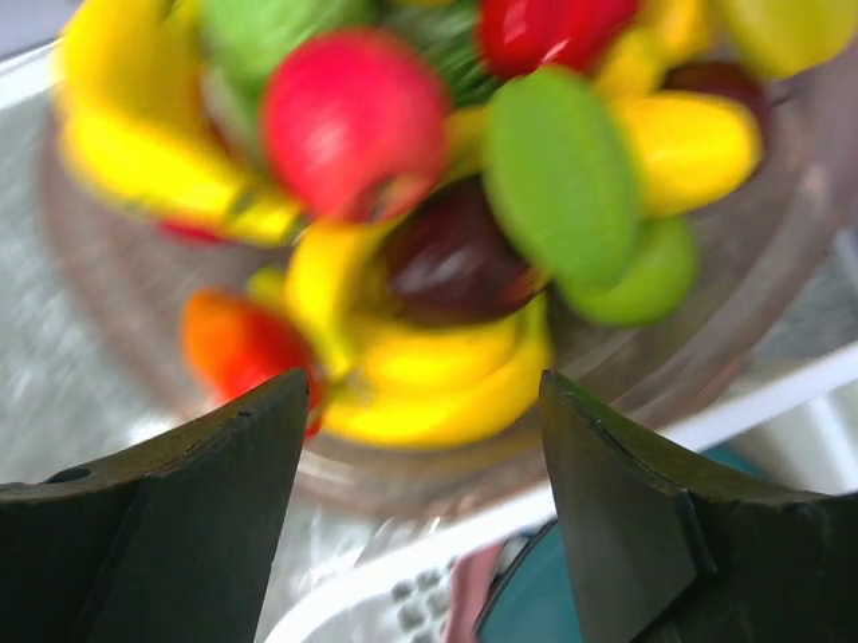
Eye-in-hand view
If we moved the green fruit at pixel (561, 181) instead of the camera, which way sideways would it need to go to be horizontally centred in the photo?

left

If the robot picked up the green fruit at pixel (561, 181), would it need to carry it left or right to reach the red fruit at pixel (355, 107)?

left

gripper goes 20 cm forward, fingertips past the green fruit at pixel (561, 181)?

yep

